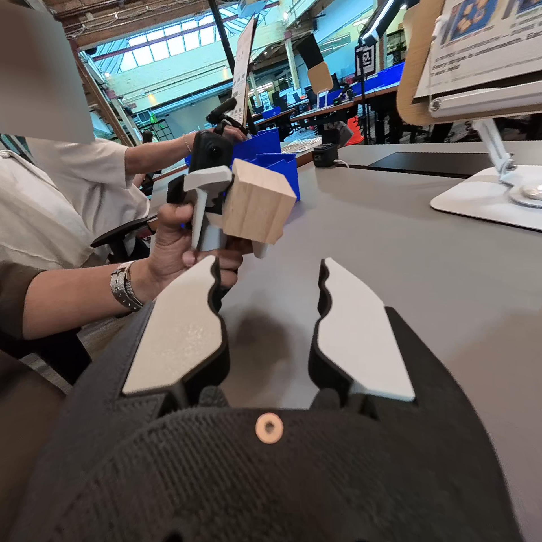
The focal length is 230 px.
Q1. For this image, is the camera closer to the spot at (9, 423) or not, when compared with the spot at (86, 214)?
A1. Yes

Q2. How far do you reckon the spot at (363, 104) is from the spot at (9, 423)? I need it in millimetres. Digits only.
A2. 2448

Q3. quick q: the spot at (323, 384) farther from cam than the spot at (274, 277)?
A3. No

Q4. Kindly provide the distance between the spot at (497, 154) and the spot at (274, 277). I need it in millimetres. Digits only.
A4. 355

